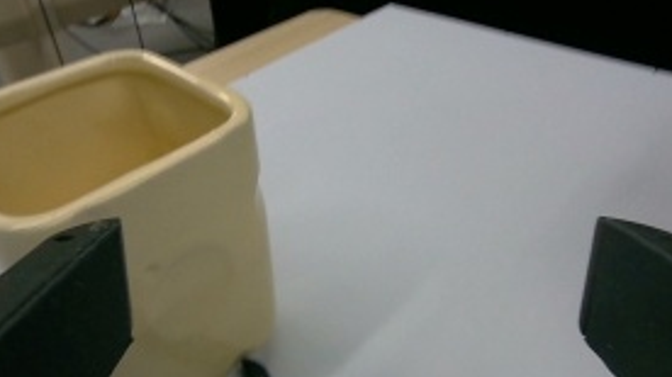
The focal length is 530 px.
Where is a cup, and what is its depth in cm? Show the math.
Pixel: (110, 137)
Endpoints: (43, 76), (238, 356)
Apparent span = √((238 − 43)² + (356 − 76)²) = 341 px
Physical span ≈ 12.3 cm
Distance from the camera = focal length × physical span / apparent span = 530 × 12.3 / 341 = 19.1 cm
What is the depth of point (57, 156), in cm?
19.5
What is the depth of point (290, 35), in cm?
53.9
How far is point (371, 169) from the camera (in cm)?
32.5
